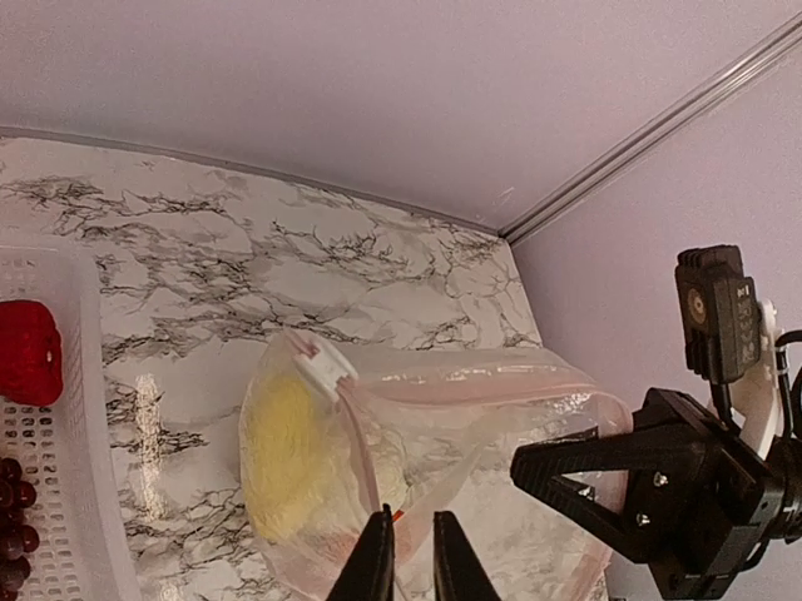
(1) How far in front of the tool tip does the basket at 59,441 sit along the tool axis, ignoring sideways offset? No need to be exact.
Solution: In the gripper's forward direction, the gap from the tips to the basket at 59,441 measures 11 cm.
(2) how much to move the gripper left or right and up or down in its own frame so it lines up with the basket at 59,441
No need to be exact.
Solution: The sideways and vertical offset from the gripper's axis to the basket at 59,441 is 28 cm left and 11 cm down.
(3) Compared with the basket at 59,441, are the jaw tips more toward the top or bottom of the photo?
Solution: The jaw tips are closer to the bottom edge than the basket at 59,441.
